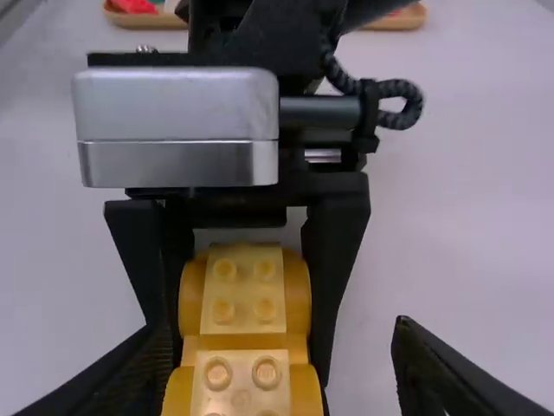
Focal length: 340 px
1. Tell which is farther away: point (338,199) or point (97,282).
Point (97,282).
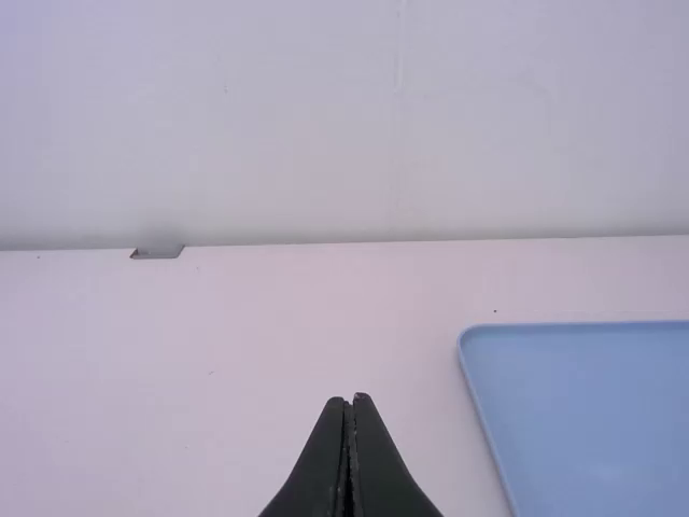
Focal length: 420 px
2. Tell which is farther away: point (561,434) or point (92,222).
Point (92,222).
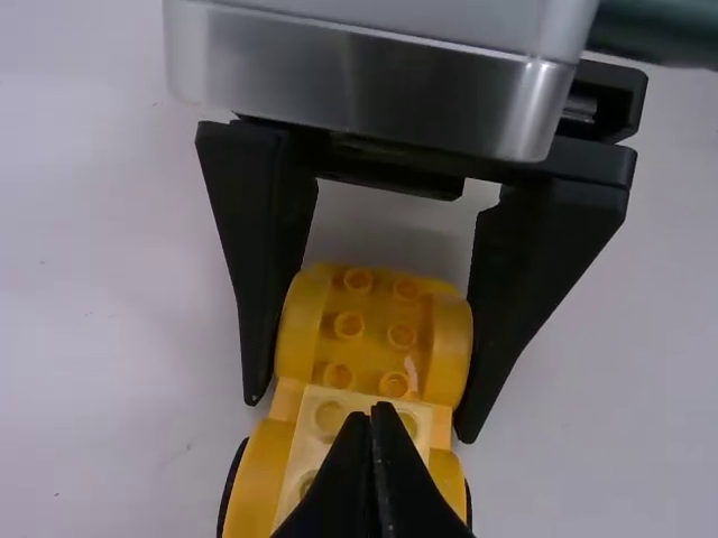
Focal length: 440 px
3. Tell which is farther away: point (643,202) or point (535,279).
Point (643,202).
